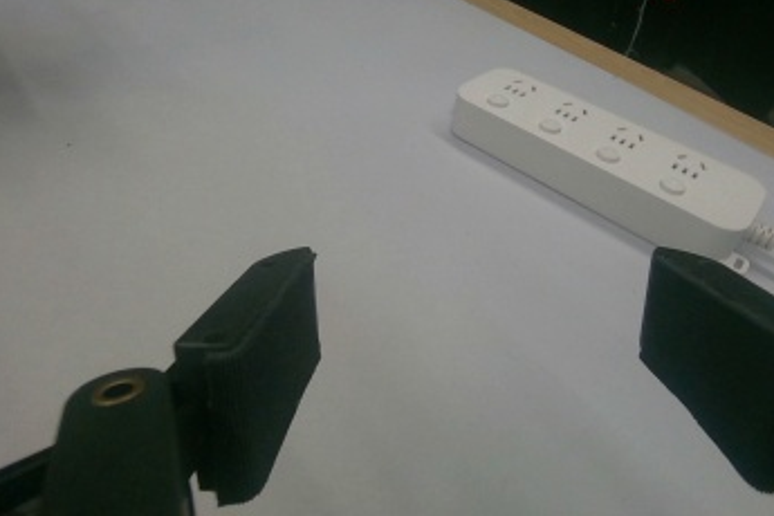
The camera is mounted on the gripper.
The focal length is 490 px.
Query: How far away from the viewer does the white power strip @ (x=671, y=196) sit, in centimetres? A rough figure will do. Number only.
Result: 28
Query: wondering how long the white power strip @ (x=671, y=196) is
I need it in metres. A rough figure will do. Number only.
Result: 0.19
